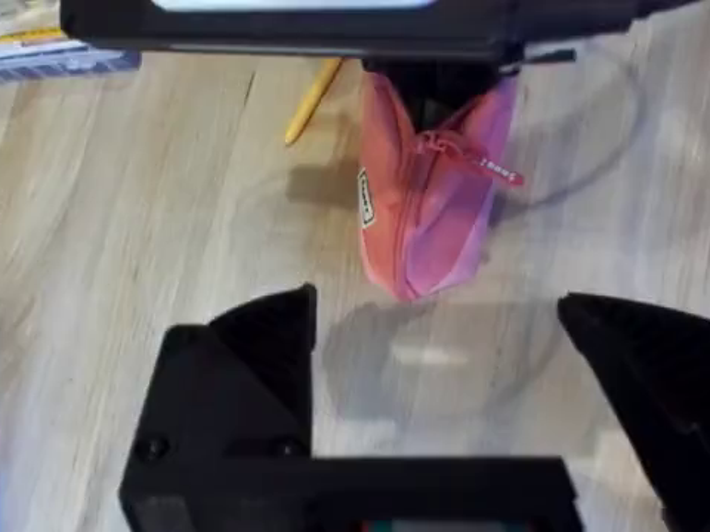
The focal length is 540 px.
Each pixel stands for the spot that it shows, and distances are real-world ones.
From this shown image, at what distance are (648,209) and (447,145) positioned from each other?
0.156m

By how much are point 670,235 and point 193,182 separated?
0.345 meters

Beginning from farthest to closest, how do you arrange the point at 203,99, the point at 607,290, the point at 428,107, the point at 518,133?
the point at 203,99
the point at 518,133
the point at 607,290
the point at 428,107

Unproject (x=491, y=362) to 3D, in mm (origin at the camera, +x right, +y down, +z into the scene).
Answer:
(91, 65, 369)

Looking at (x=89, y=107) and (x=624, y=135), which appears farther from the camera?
(x=89, y=107)

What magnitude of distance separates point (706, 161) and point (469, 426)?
0.756 feet

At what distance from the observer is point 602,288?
36.5 cm

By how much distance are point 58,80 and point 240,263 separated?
253 mm

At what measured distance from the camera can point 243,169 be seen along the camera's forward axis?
1.394ft

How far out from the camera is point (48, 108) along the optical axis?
1.541 feet

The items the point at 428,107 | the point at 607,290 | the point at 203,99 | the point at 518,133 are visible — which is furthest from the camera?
the point at 203,99

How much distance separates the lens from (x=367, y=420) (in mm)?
377

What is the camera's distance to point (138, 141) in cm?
44.7

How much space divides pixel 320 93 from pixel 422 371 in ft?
0.732

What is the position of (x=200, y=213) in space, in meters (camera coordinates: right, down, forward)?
(-0.124, -0.042, 0.425)

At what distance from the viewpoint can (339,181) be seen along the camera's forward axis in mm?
409

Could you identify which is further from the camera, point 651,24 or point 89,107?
point 89,107

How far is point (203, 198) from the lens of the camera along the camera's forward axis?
42.7 cm

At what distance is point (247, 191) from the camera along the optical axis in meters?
0.421

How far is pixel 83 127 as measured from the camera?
459 mm

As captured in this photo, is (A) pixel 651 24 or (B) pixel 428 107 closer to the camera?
(B) pixel 428 107

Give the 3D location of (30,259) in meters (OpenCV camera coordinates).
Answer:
(-0.281, -0.006, 0.448)

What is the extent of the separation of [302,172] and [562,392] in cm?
24.0
